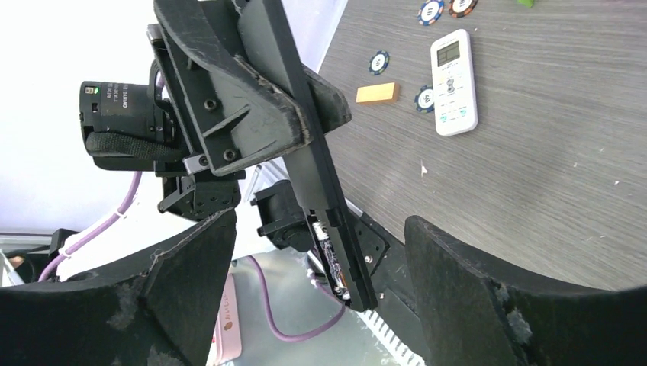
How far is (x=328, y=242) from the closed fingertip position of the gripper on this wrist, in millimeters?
18

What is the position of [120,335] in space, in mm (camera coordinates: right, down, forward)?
(-41, 30, 65)

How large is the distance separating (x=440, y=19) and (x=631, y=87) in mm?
244

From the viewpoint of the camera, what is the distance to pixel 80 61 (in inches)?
19.91

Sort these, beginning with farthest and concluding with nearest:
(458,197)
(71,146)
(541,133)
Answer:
(71,146) > (458,197) > (541,133)

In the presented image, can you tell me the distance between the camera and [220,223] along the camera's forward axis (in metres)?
0.129

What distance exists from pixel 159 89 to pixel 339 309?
397 mm

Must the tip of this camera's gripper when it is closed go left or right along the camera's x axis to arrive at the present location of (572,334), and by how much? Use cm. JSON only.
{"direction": "right", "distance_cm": 4.3}

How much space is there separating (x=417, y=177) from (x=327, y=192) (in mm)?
325

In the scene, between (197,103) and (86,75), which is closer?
(197,103)

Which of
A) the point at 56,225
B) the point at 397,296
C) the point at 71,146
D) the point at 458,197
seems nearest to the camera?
the point at 458,197

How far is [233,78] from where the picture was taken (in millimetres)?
146

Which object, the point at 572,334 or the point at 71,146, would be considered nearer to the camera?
the point at 572,334

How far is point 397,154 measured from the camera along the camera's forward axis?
47.6 centimetres

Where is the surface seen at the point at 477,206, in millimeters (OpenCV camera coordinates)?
(175, 25, 379)

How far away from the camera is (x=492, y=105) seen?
1.258ft

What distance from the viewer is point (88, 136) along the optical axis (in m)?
0.238

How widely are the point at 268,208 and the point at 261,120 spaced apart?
29.9 cm

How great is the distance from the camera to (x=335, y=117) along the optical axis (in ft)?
0.450

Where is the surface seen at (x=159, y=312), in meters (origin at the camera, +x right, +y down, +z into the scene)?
(-0.041, 0.031, 0.080)

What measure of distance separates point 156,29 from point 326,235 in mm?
151

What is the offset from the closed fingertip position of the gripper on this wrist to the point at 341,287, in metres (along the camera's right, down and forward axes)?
(0.011, 0.035, 0.016)

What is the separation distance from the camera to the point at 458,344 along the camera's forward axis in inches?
3.49

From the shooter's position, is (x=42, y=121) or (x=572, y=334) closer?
(x=572, y=334)

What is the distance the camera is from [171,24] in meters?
0.165

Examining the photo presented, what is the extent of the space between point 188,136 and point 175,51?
0.047 metres

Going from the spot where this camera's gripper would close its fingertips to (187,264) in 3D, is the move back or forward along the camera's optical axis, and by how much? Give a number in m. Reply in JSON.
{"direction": "back", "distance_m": 0.053}
